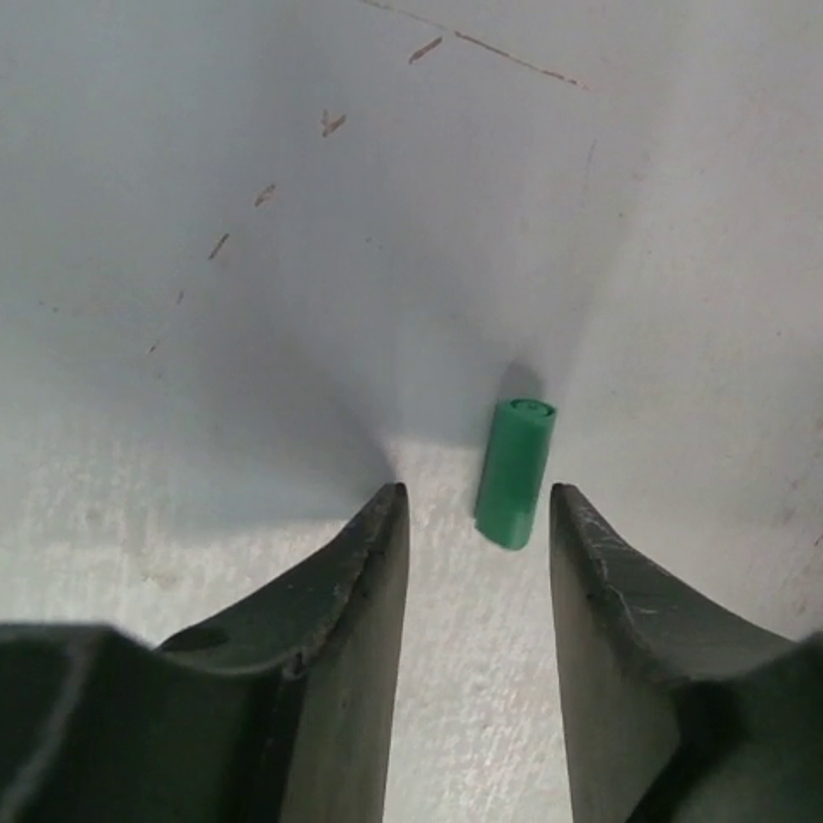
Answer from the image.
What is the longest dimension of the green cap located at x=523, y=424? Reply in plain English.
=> About 3 cm, I think.
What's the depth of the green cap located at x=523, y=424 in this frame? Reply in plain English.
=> Roughly 15 cm.
